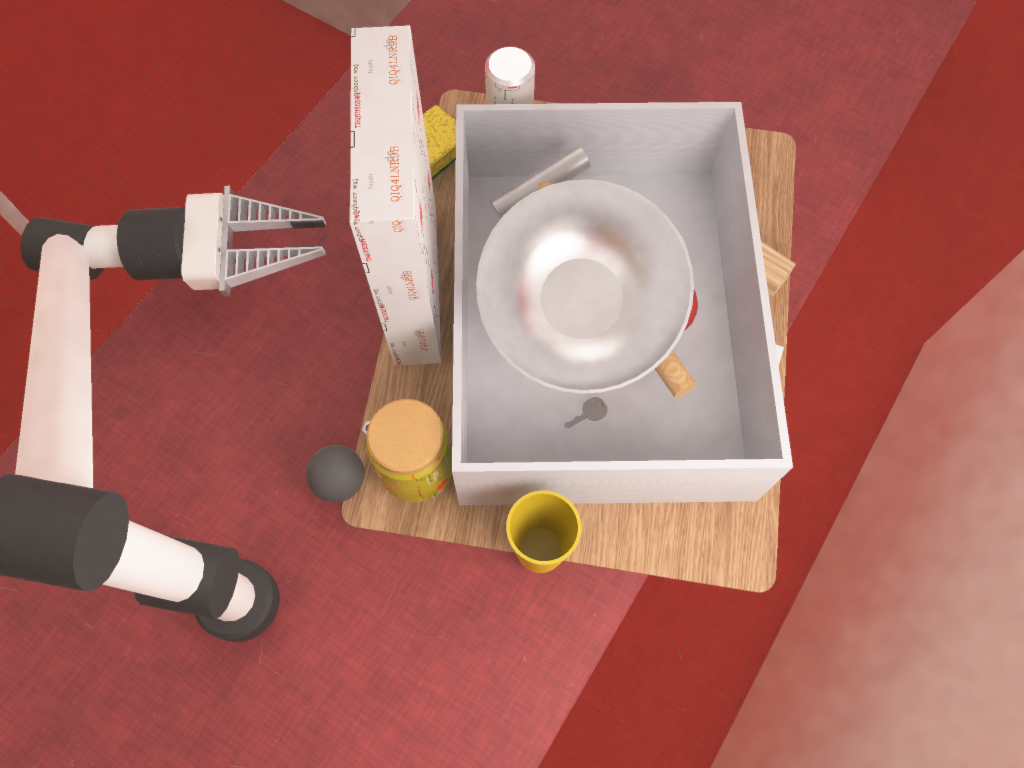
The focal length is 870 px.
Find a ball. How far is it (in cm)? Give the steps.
Location: (335, 473)
Edge pixels: (306, 474), (364, 474)
Span in pixels = 364 − 306 = 58 px
Physical span ≈ 5.5 cm
Depth = focal length × physical span ÷ span in pixels = 870 × 5.5 ÷ 58 = 82.5 cm
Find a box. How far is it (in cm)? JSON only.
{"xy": [394, 192], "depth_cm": 67.7}
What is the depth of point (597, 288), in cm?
84.9
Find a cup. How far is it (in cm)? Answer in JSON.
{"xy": [543, 530], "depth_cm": 85.7}
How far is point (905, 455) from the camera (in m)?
1.408
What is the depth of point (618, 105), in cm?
91.0
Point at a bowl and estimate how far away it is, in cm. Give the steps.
Location: (585, 286)
Edge pixels: (509, 210), (660, 362)
Span in pixels = √((660 − 509)² + (362 − 210)²) = 214 px
Physical span ≈ 19.7 cm
Depth = focal length × physical span ÷ span in pixels = 870 × 19.7 ÷ 214 = 80.1 cm
